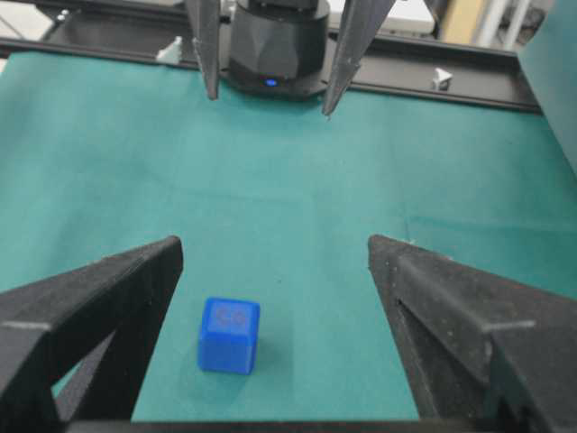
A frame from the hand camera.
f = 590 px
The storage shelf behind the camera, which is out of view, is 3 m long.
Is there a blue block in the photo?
Yes, there is.
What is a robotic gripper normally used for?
It is normally used for grasping and moving objects.
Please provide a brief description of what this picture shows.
The picture shows a small object resting on a green work surface, with dark gripper parts in the foreground and a dark frame along the back.
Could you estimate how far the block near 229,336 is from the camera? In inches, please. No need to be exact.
Approximately 16 inches
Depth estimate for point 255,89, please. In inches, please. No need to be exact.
Approximately 27 inches
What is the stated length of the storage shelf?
3 m
